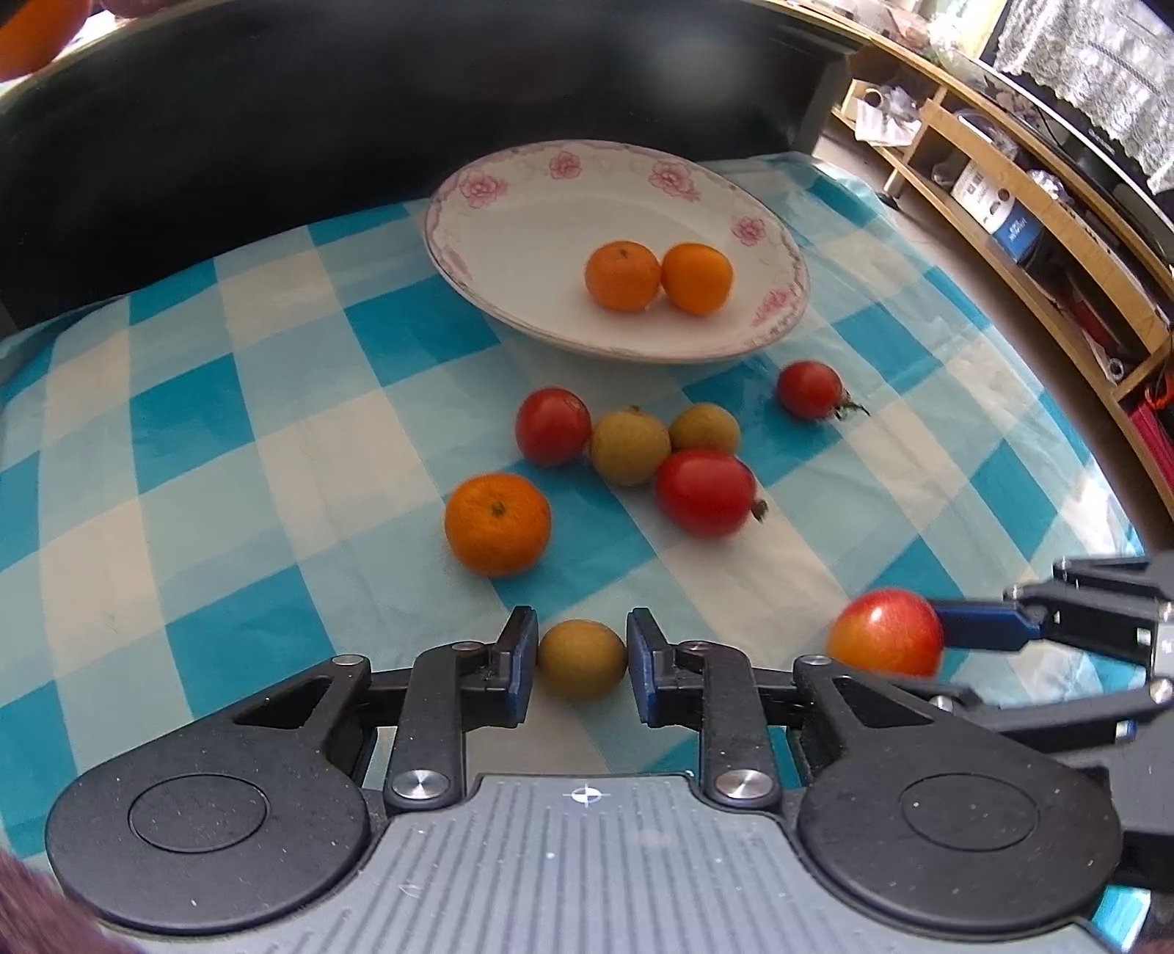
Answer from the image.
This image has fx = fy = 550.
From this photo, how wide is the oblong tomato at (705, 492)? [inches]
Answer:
1.3
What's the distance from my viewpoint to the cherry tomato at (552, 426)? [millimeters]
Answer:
183
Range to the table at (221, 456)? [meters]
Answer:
0.177
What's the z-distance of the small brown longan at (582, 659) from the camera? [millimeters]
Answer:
139
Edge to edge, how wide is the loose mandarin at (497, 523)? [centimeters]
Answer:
3.3
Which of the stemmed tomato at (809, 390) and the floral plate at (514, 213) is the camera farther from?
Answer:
floral plate
